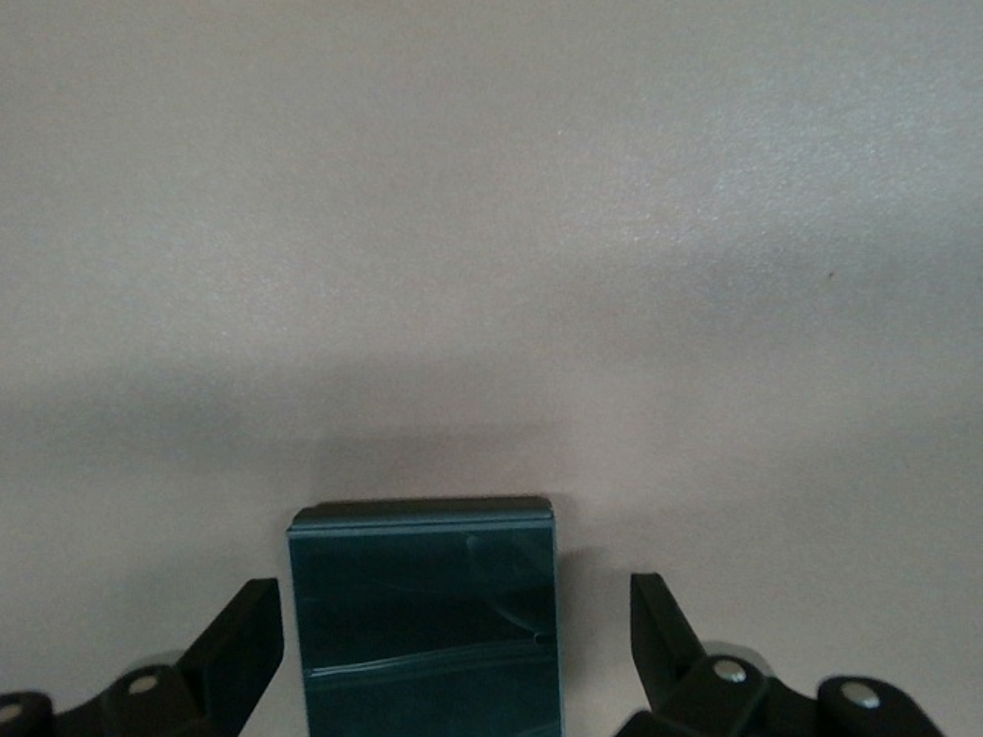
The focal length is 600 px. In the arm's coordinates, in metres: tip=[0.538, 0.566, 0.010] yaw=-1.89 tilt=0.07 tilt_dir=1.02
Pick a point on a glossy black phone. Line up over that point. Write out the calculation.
Glossy black phone: pixel (423, 614)
Spot straight below the gripper: (456, 587)
Error right in the picture ~ -0.007 m
Error up in the picture ~ -0.001 m
Picture right, in the arm's axes = (cos(yaw), sin(yaw)) = (cos(-1.89), sin(-1.89)) = (-0.314, -0.949)
Picture up, in the arm's axes = (-sin(yaw), cos(yaw)) = (0.949, -0.314)
Move = error right * picture right + error up * picture up = -0.007 * (-0.314, -0.949) + (-0.001) * (0.949, -0.314) = (0.001, 0.007) m
Goal = tip + move = (0.538, 0.566) + (0.001, 0.007) = (0.539, 0.573) m
Length of the move = sqrt(0.001**2 + 0.007**2) = 0.007 m
Lined up already (within 0.02 m)? 0.007 < 0.02, so yes
